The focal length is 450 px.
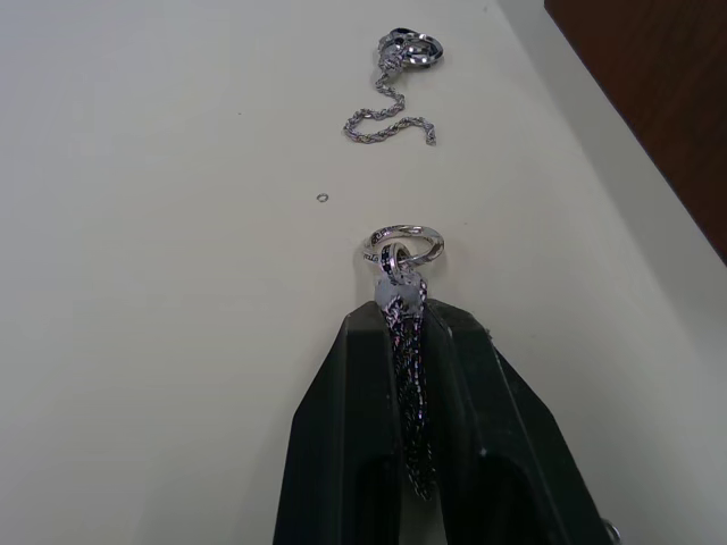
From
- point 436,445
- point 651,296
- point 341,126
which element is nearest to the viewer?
point 436,445

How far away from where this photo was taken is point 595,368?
9.0cm

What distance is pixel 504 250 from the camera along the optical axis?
0.353 feet

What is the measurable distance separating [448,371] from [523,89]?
11.3 cm

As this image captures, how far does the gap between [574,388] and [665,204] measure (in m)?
0.06

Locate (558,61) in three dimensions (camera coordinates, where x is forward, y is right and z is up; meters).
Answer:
(0.157, 0.069, 0.074)

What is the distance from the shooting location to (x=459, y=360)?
0.235ft

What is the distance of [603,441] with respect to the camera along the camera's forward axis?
0.268 feet

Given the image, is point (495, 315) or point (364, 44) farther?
point (364, 44)

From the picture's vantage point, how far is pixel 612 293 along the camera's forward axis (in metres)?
0.10

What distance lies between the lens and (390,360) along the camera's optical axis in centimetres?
7.1

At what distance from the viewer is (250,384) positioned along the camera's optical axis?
90 millimetres

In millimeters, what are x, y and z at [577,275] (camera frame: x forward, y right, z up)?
(103, 50, -1)

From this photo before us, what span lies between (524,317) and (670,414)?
0.03 metres

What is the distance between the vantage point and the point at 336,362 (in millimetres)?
72

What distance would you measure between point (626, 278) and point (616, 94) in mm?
78

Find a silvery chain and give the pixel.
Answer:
(409, 374)

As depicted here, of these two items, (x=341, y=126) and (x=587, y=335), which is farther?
(x=341, y=126)
